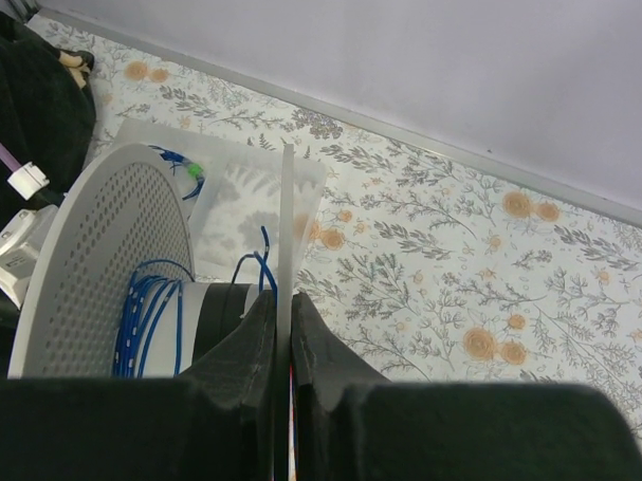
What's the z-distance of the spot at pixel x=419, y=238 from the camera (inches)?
24.4 in
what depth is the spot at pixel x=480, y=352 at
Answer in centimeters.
56.6 cm
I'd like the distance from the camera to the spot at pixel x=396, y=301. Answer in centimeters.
58.6 cm
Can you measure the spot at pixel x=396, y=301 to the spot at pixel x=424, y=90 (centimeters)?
27.8 cm
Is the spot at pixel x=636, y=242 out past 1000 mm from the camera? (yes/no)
no
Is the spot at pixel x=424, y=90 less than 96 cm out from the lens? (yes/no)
yes
